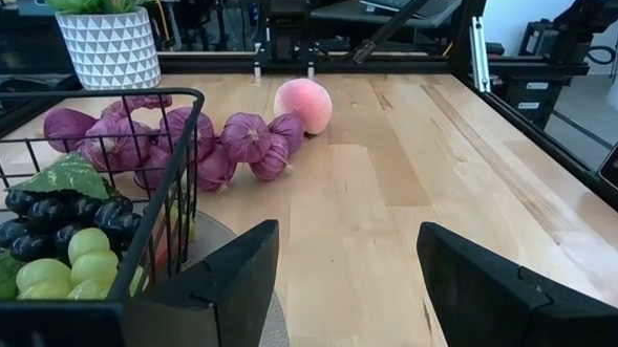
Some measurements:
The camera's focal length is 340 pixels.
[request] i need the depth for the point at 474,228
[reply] 30.7 cm
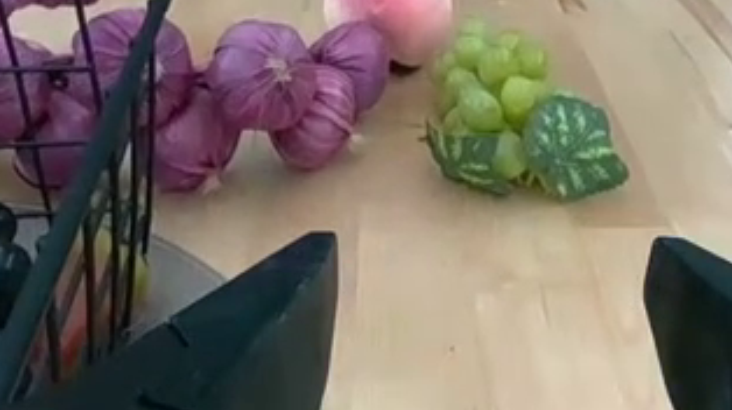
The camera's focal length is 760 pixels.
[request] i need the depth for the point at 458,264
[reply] 32.0 cm
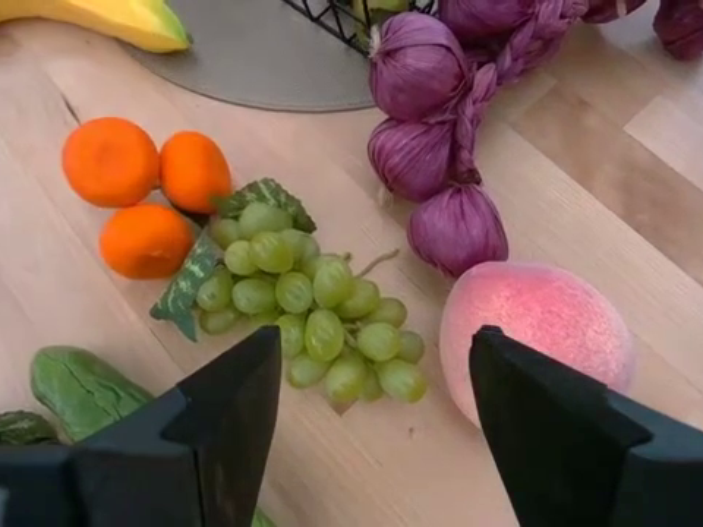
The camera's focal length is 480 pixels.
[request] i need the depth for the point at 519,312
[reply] 18.3 cm
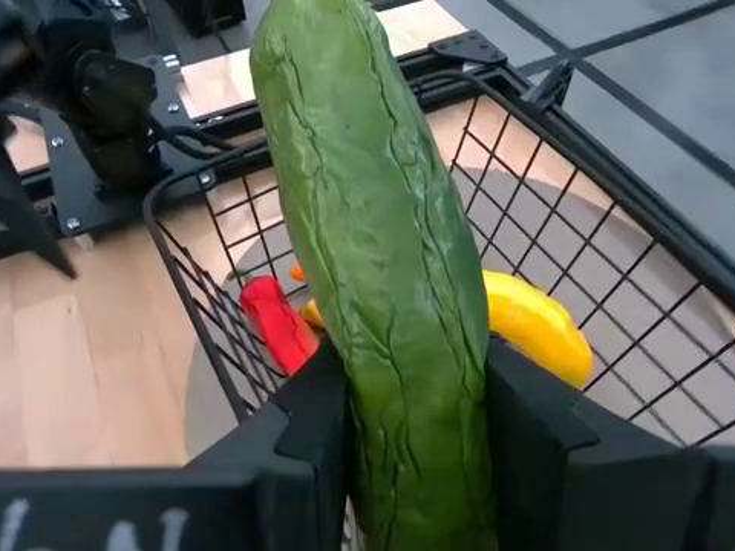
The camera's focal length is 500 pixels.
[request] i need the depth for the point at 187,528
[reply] 3.5 cm
